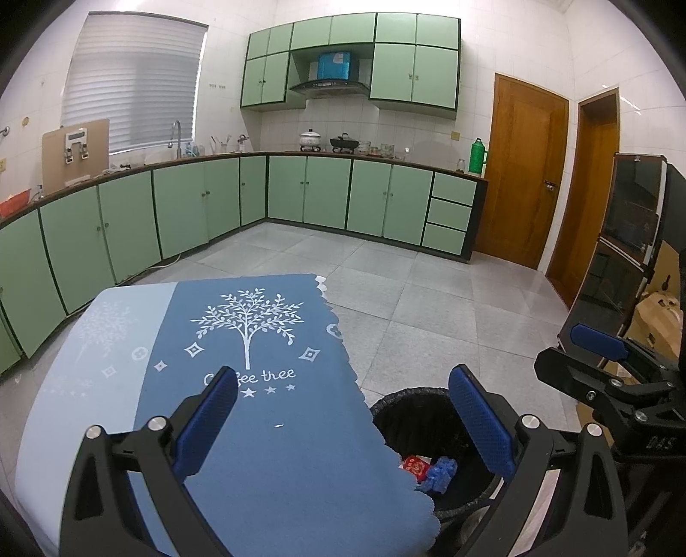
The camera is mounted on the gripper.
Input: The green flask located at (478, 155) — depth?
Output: In camera coordinates, the green flask located at (478, 155) has a depth of 176.1 centimeters.
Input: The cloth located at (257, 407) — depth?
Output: In camera coordinates, the cloth located at (257, 407) has a depth of 29.1 centimeters.
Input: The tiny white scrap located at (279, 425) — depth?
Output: In camera coordinates, the tiny white scrap located at (279, 425) has a depth of 27.2 centimeters.
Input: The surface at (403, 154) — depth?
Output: In camera coordinates, the surface at (403, 154) has a depth of 233.9 centimeters.
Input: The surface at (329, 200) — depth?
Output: In camera coordinates, the surface at (329, 200) has a depth of 236.0 centimeters.
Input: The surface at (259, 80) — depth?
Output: In camera coordinates, the surface at (259, 80) has a depth of 205.2 centimeters.
